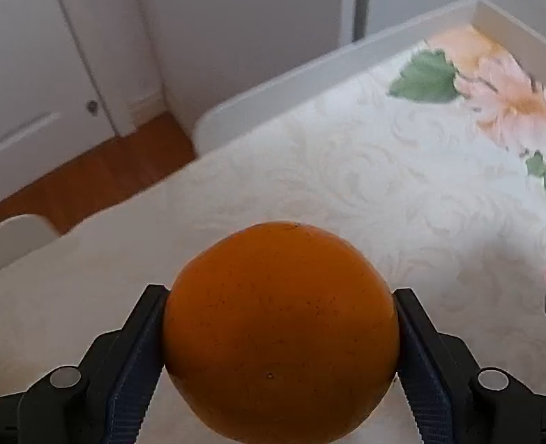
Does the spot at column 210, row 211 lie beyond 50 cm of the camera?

nope

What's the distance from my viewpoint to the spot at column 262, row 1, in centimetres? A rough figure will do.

around 45 cm

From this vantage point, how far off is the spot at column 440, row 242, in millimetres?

around 232 mm

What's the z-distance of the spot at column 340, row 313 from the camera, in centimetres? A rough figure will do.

around 9 cm

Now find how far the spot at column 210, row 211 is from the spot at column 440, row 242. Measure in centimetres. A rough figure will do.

around 13 cm

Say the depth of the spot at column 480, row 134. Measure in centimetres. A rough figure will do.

around 27 cm

